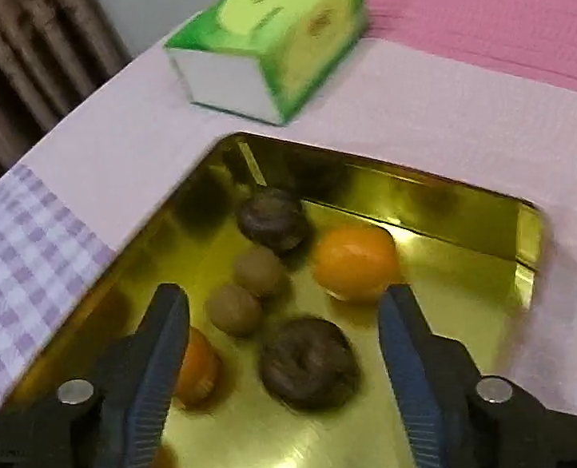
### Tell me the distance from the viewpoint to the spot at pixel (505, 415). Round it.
0.07 m

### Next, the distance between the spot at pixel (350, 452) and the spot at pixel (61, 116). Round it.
1.13 m

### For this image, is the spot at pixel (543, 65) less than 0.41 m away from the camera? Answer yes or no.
yes

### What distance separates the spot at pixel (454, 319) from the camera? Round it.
0.21 m

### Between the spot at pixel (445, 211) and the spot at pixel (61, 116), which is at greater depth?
the spot at pixel (61, 116)

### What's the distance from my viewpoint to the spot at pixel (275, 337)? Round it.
0.21 m

